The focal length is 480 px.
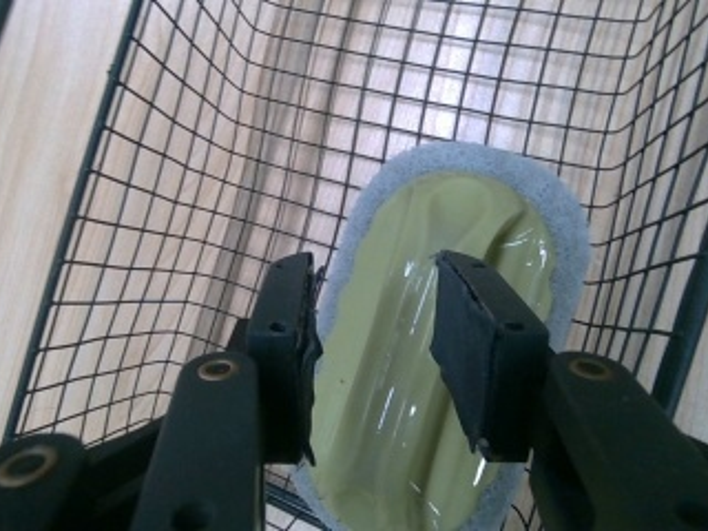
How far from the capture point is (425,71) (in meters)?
0.188

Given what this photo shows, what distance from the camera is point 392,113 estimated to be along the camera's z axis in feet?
0.622

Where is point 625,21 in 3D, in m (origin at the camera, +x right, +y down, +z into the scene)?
(0.094, -0.085, 0.171)

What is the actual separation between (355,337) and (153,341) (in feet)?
0.366

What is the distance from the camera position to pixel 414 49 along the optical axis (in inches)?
7.46

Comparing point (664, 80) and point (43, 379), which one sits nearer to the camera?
point (664, 80)

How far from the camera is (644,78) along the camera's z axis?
0.168 m

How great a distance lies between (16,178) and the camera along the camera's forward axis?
23.3 centimetres

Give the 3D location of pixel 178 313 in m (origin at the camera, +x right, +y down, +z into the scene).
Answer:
(-0.077, 0.021, 0.205)

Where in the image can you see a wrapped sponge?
[383, 337]

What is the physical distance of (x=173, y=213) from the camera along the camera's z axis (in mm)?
206

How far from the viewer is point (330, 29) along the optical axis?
0.199 metres

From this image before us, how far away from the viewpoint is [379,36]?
7.62 inches

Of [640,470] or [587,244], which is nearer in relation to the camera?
[640,470]

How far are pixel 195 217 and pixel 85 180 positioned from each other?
0.079 metres

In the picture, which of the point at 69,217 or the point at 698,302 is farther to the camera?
the point at 69,217

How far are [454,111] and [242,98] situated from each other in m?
0.090

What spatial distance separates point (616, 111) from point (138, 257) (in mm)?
198
